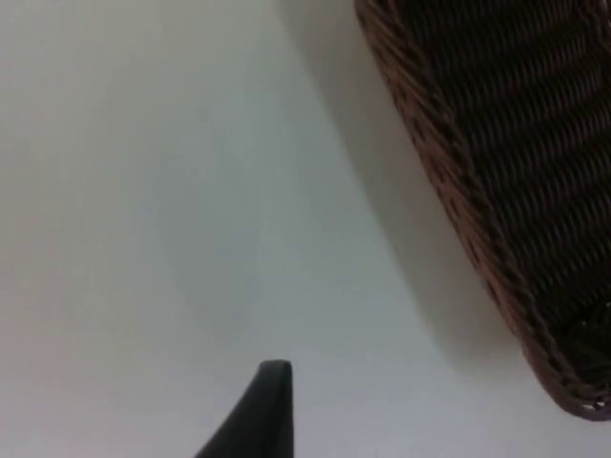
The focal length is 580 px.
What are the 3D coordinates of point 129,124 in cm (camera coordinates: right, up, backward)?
(-9.6, 6.1, -31.3)

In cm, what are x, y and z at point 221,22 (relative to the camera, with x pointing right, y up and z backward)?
(-5.0, 12.3, -33.5)

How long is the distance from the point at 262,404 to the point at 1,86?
25.7 cm

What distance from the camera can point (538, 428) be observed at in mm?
332

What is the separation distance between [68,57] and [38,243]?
101 mm

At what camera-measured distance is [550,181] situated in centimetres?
35.2

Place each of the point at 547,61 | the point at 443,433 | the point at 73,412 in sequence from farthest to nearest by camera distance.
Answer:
the point at 547,61 > the point at 443,433 > the point at 73,412

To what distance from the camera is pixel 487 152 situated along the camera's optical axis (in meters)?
0.347

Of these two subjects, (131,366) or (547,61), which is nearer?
(131,366)

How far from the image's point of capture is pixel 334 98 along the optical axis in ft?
1.120

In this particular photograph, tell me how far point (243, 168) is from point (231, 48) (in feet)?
0.232

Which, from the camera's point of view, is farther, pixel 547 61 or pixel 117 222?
pixel 547 61

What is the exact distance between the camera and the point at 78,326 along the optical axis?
0.290m

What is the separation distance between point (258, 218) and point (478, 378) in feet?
0.498

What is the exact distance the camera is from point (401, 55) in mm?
287

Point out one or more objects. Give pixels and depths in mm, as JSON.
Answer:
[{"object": "basket", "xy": [496, 181], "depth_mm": 345}]

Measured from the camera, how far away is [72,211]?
0.299m

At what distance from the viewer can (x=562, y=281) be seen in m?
0.341
